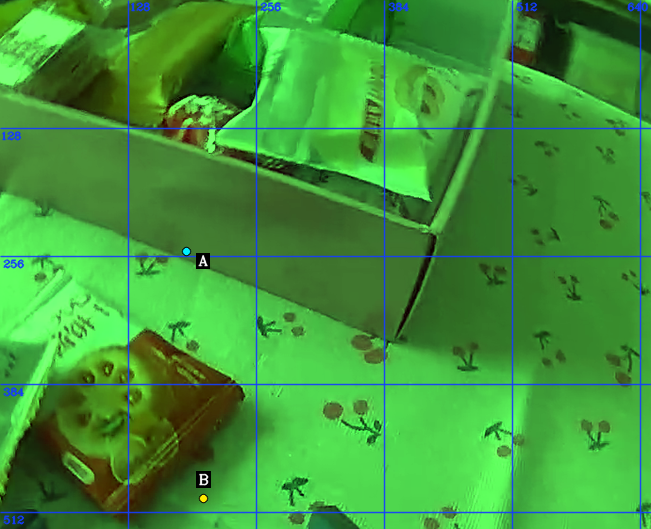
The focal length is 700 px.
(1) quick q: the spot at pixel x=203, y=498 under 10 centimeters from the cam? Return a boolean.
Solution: False
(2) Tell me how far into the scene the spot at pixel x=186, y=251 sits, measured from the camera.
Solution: ~22.2 centimeters
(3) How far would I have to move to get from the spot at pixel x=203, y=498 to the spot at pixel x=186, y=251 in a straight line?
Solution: ~8.4 centimeters
